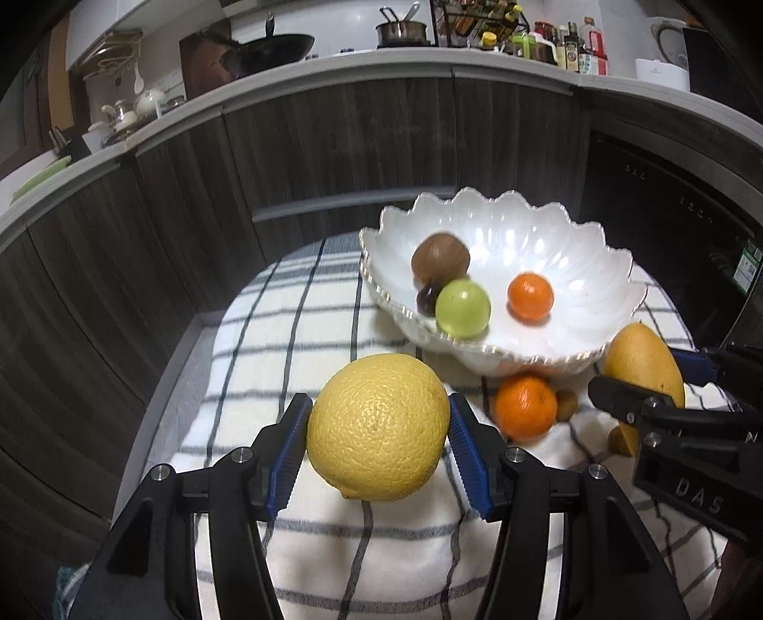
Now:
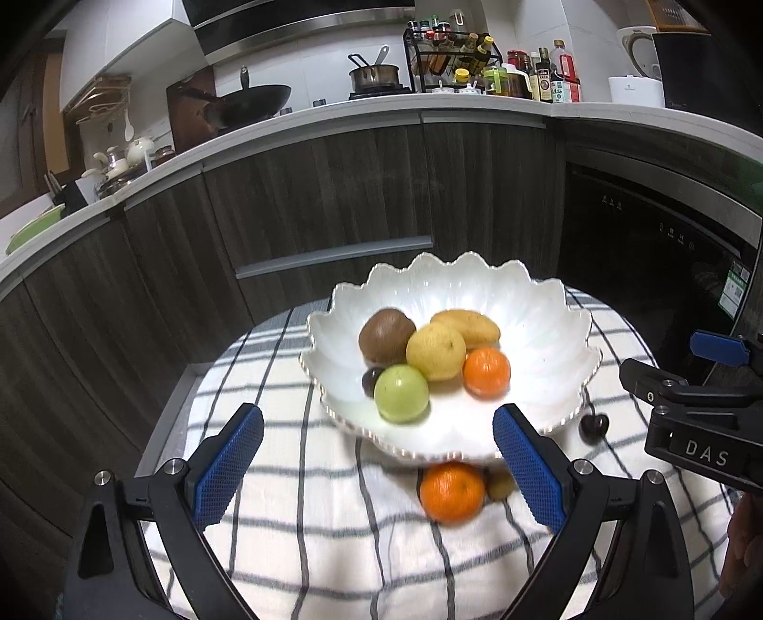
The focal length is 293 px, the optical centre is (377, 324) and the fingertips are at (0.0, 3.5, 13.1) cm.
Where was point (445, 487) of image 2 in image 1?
[524, 397]
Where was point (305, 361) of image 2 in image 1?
[368, 269]
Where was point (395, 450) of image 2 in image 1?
[485, 349]
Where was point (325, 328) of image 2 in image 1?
[378, 246]
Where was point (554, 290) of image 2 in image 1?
[594, 233]
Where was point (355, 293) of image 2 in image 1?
[402, 218]
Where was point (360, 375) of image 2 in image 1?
[411, 295]
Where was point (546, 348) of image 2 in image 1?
[588, 283]
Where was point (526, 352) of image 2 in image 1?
[566, 286]
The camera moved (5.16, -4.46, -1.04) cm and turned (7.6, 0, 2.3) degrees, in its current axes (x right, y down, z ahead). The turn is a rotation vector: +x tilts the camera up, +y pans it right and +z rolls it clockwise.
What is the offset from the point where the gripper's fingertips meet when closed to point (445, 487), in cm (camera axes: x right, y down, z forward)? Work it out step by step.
Match in image 1: (524, 397)
Lens distortion: too large to triangulate
Depth by eye ≈ 17.0 cm
Right of the camera ≈ 4.5 cm
Down from the camera ≈ 10.8 cm
Offset = (right, down, depth) - fingertips = (4.5, 10.8, 17.0) - (0.0, 3.5, 13.1) = (4.5, 7.3, 3.9) cm
Between the fingers? no
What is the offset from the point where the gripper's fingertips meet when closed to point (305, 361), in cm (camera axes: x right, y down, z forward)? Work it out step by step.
Match in image 1: (368, 269)
Lens distortion: small
With the camera's turn undone = (368, 269) rotated by (-7.6, 0, -2.3) degrees = (367, 309)
Disparity in x = 367 - 305 = 62 px
Pixels from centre = 367 - 377 = -10 px
Depth = (focal length · move right - pixels from centre · move ahead) / disparity = (293 · 5.16 - (-10) · (-1.04)) / 62 = (1511.88 - 10.4) / 62 = 1501.48 / 62 = 24.2 cm
Right of the camera ≈ -6.1 cm
Down from the camera ≈ 3.1 cm
Offset = (right, down, depth) - fingertips = (-6.1, 3.1, 24.2) - (0.0, 3.5, 13.1) = (-6.1, -0.4, 11.1) cm
Between the fingers? no
